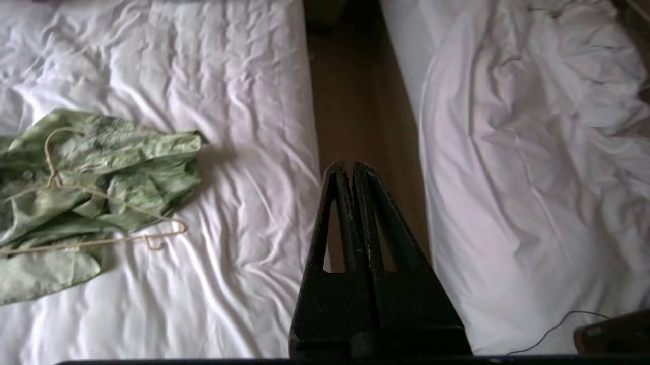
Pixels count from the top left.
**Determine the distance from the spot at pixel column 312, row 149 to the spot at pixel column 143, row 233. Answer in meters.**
~0.402 m

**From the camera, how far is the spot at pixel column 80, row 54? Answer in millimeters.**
~710 mm

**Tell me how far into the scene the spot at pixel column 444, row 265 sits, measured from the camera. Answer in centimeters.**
~105.0 cm

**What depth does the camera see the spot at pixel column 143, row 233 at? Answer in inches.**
~23.5 in

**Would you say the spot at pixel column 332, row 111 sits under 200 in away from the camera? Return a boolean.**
true

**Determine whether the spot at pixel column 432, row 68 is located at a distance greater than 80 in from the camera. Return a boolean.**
false

